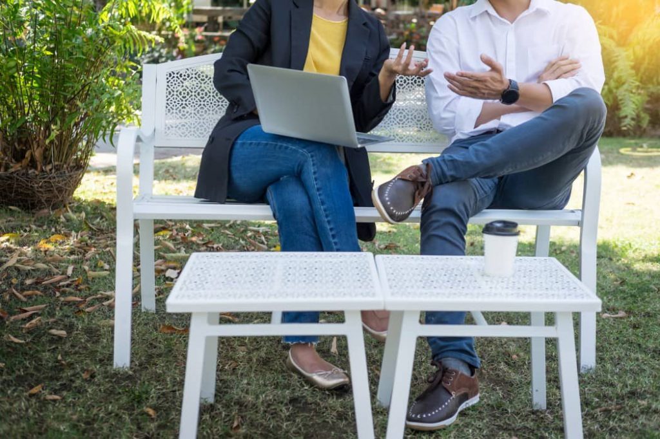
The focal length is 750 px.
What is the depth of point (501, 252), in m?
1.828
